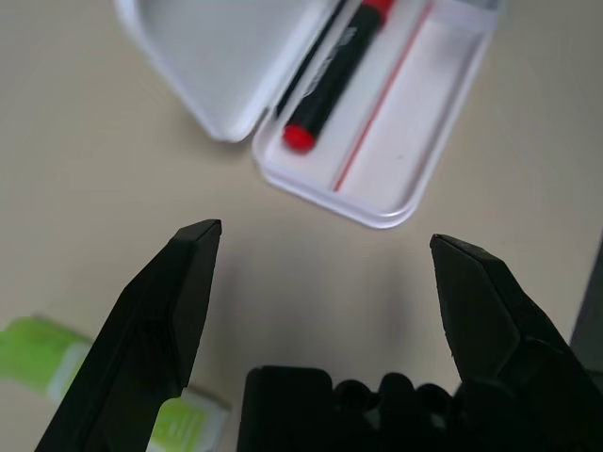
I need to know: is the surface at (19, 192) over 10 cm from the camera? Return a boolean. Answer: True
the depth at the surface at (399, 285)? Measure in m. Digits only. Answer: 0.165
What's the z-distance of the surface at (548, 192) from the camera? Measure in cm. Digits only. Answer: 17.0
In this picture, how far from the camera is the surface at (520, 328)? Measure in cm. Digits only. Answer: 7.6
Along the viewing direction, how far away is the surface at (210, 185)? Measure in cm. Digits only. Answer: 19.4
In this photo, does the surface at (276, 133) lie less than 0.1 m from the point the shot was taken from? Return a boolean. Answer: False
